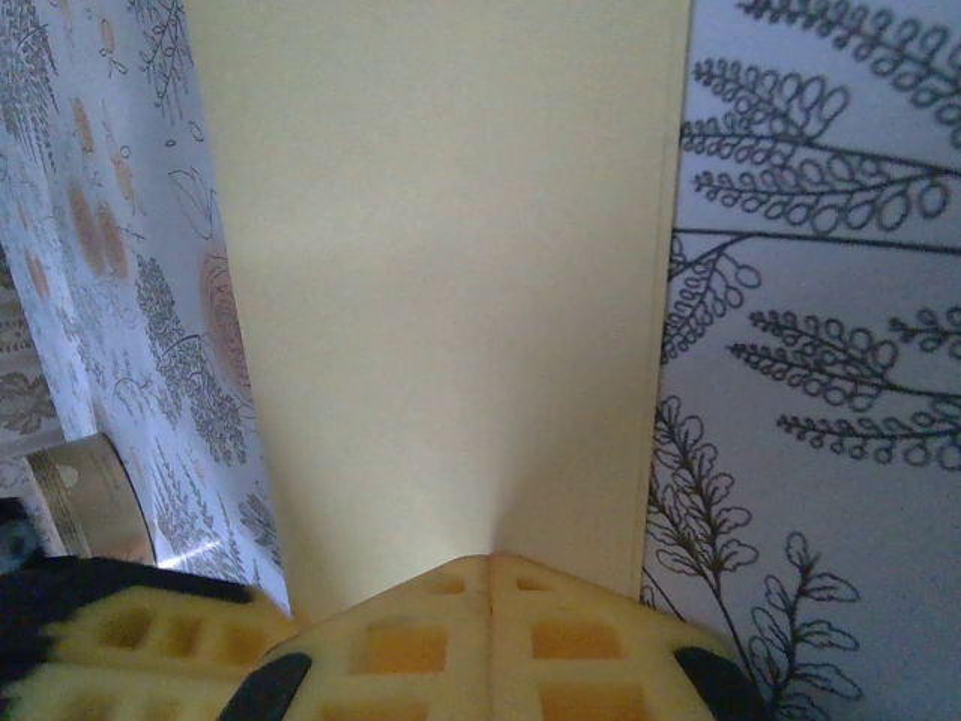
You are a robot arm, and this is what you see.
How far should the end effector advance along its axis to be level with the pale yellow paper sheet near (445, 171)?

1.0 cm from the fingertips.

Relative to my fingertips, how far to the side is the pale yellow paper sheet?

For the pale yellow paper sheet: 0.6 cm left.

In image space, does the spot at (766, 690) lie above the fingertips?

No.

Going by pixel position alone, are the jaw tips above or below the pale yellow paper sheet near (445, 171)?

The jaw tips appear below the pale yellow paper sheet near (445, 171) in the photo.

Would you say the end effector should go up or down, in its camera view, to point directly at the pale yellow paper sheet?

It's up.

